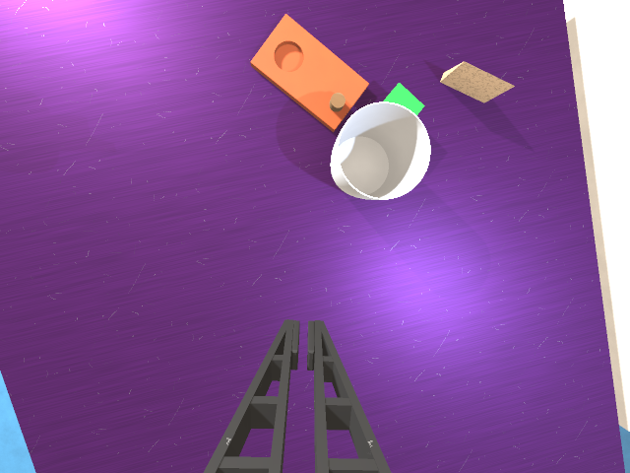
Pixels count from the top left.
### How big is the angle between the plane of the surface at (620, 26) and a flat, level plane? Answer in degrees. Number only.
90

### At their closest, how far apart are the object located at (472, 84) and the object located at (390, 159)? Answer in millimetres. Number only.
98

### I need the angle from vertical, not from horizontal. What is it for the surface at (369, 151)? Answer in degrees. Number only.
90

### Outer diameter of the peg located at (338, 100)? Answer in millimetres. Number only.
16

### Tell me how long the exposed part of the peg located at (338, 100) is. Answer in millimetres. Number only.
14

